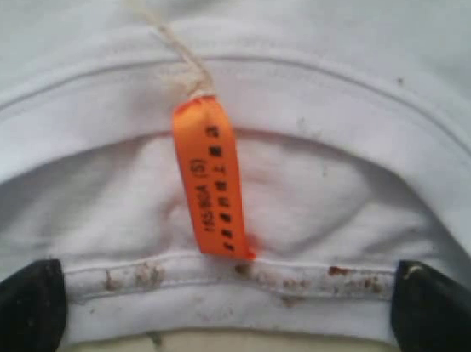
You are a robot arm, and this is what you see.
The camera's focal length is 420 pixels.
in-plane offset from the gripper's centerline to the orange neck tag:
left 0.2 inches; up 1.5 inches
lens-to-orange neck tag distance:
3.8 inches
